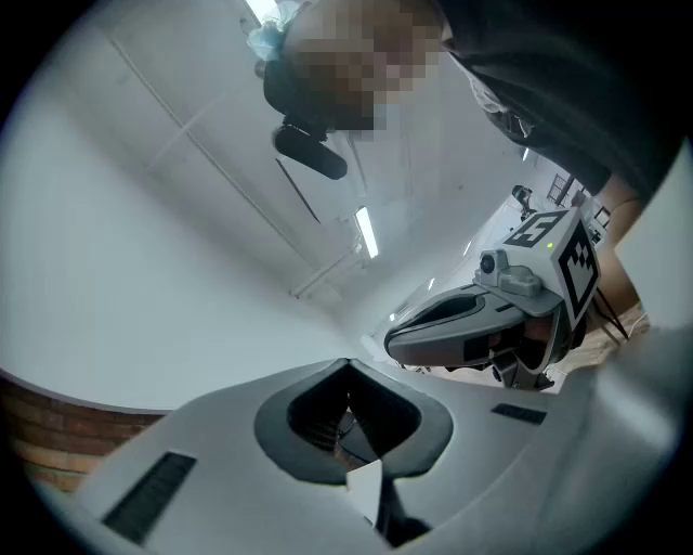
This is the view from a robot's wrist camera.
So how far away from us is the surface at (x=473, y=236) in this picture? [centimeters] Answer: About 423 cm from the camera.
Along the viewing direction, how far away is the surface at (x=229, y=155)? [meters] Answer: The surface at (x=229, y=155) sits about 1.18 m away.
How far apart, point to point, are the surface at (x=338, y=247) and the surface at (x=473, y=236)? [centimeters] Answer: Around 440 cm, point to point.
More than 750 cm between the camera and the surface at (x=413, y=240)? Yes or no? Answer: No.
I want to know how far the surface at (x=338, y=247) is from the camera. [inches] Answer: 111 in or so.
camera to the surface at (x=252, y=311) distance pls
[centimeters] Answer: About 124 cm from the camera.
